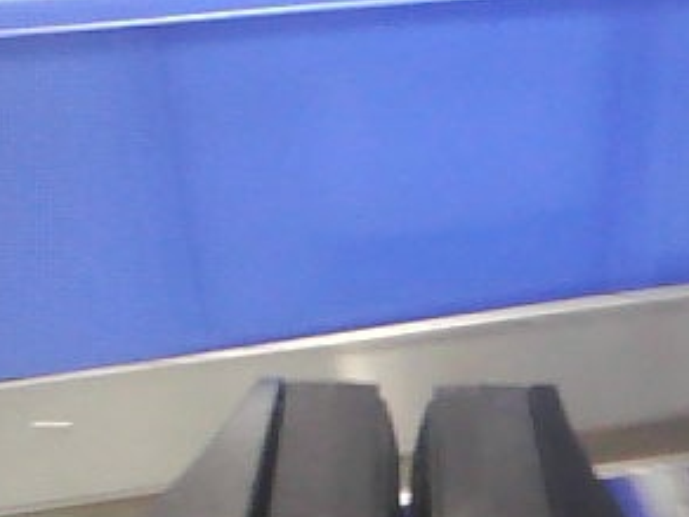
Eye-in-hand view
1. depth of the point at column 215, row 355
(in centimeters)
48.5 centimeters
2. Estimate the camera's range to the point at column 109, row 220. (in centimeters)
44.5 centimeters
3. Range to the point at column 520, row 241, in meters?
0.484 meters
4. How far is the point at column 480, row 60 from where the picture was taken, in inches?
17.1 inches
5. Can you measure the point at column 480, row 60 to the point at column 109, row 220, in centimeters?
15.3 centimeters
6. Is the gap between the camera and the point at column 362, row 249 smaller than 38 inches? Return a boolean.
true
